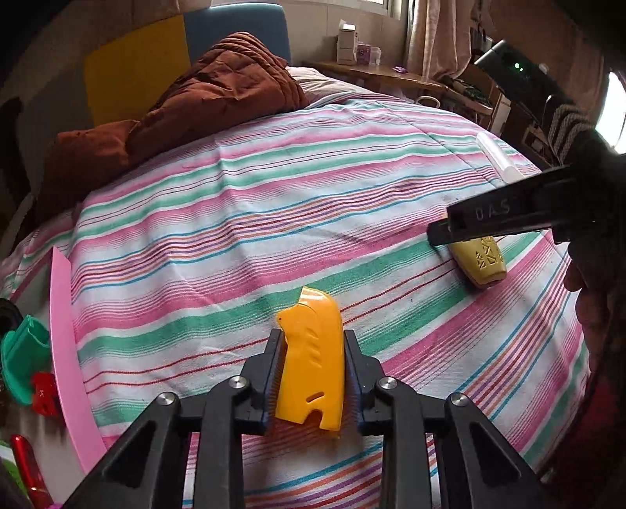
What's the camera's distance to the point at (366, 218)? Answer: 0.192 metres
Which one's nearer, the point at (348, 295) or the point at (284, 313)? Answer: the point at (284, 313)
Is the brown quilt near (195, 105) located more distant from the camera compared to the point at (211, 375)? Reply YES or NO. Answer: YES
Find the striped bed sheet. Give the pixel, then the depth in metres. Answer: (273, 219), 0.186 metres
